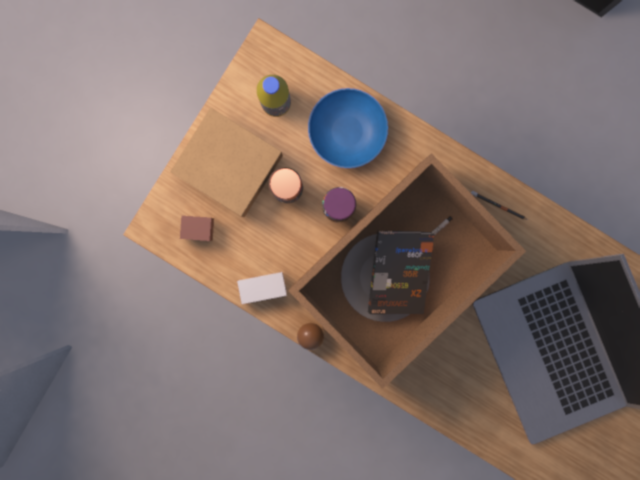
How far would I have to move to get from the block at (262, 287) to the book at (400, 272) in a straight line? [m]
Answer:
0.28 metres
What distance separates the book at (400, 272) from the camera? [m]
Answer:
1.68 metres
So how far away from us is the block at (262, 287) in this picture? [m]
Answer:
1.70 metres
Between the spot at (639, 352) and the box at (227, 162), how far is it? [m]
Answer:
0.89 metres
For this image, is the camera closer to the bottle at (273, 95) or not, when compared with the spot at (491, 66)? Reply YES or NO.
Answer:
YES
